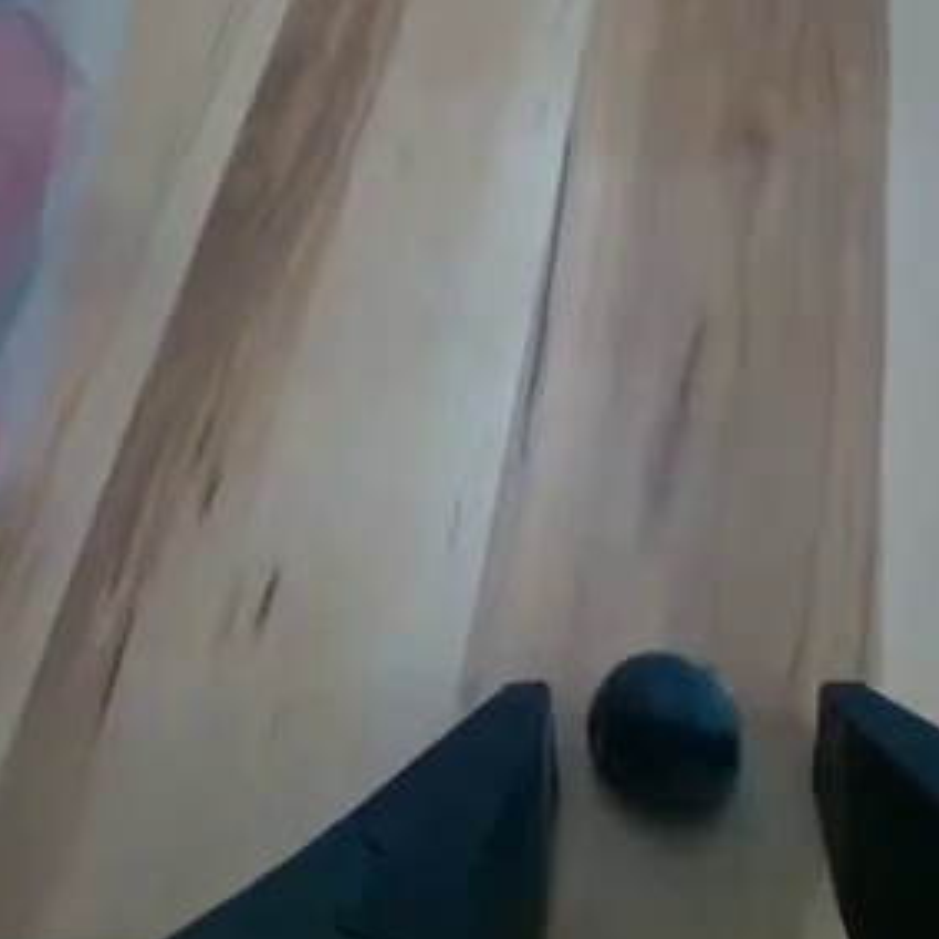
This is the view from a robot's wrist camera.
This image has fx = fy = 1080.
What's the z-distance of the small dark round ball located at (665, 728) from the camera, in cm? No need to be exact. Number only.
11
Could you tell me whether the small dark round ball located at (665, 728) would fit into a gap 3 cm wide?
Yes
